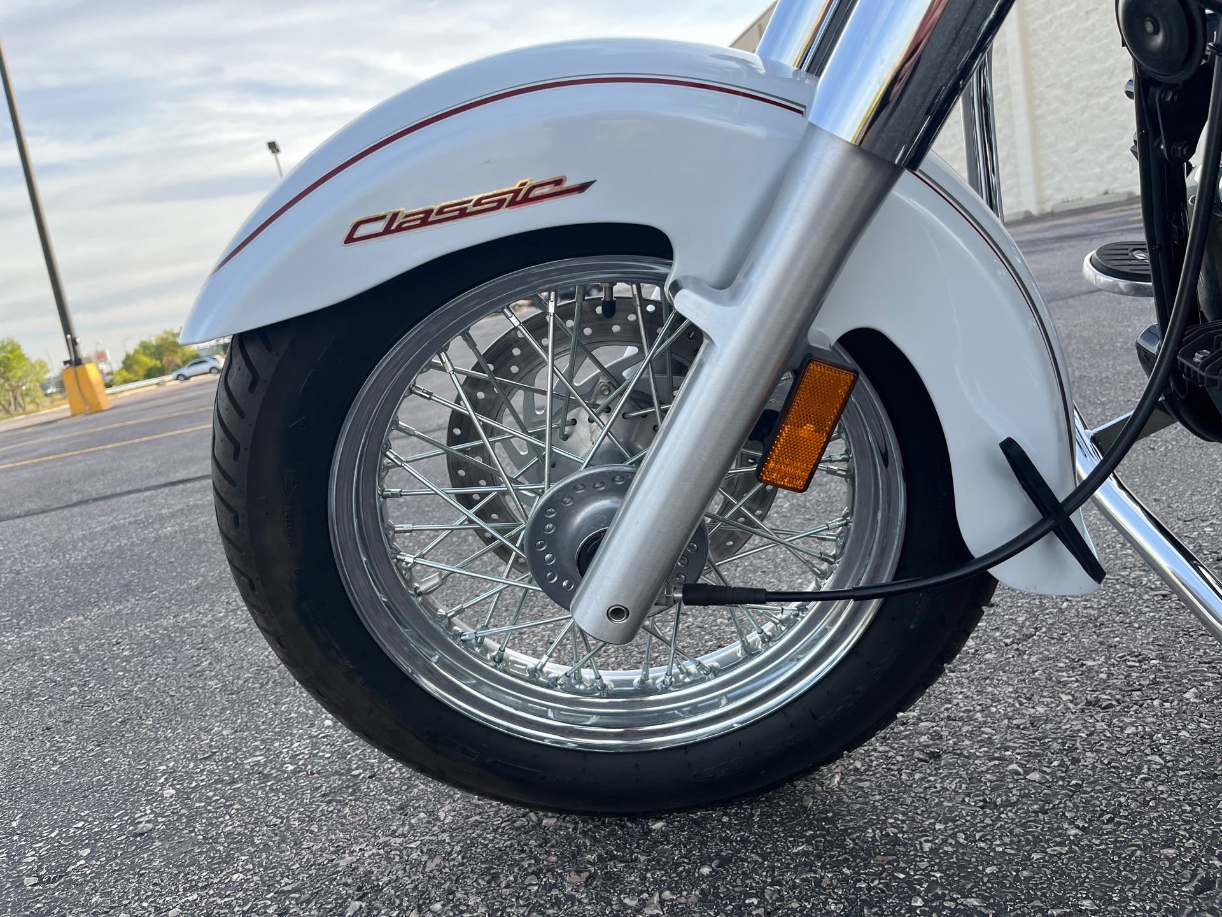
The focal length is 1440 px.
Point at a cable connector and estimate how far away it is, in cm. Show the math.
Location: (722, 595)
Edge pixels: (683, 593), (766, 597)
Size in the image = √((766 - 683)² + (597 - 593)²) = 83 px
True size ≈ 6.6 cm
Depth = focal length · true size / size in the image = 1440 · 6.6 / 83 = 114.5 cm
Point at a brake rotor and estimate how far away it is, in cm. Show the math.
Location: (571, 418)
Edge pixels: (454, 411), (762, 443)
Size in the image = √((762 - 454)² + (443 - 411)²) = 310 px
True size ≈ 28.3 cm
Depth = focal length · true size / size in the image = 1440 · 28.3 / 310 = 131.5 cm
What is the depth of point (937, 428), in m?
1.132
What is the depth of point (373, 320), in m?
1.088
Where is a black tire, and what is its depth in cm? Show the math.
Location: (445, 742)
Edge pixels: (213, 467), (928, 681)
Size in the image = √((928 - 213)² + (681 - 467)²) = 746 px
True size ≈ 59.6 cm
Depth = focal length · true size / size in the image = 1440 · 59.6 / 746 = 115.0 cm
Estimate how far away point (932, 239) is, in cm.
106.5
